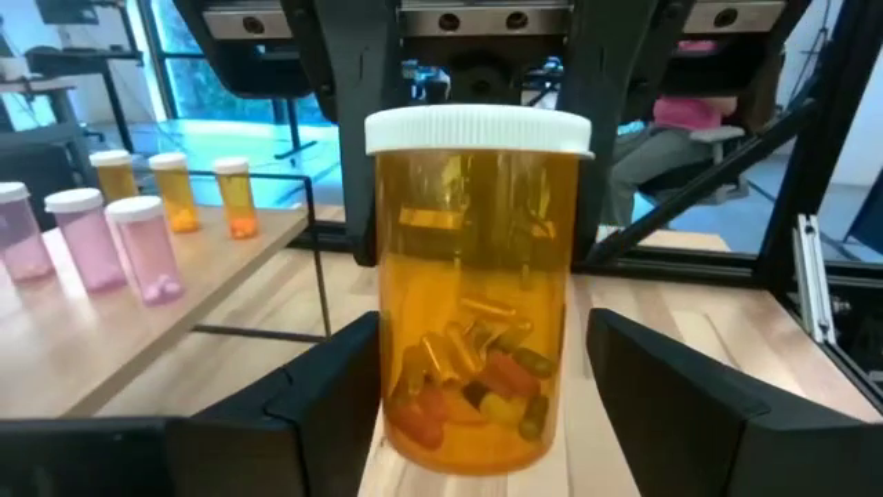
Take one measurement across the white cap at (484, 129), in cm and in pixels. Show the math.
True size ≈ 4.4 cm
Opposite edges: (366, 128), (591, 131)
Size in pixels = √((591 - 366)² + (131 - 128)²) = 225 px
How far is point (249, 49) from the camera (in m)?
0.150
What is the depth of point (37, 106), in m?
3.093
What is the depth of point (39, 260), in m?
0.292
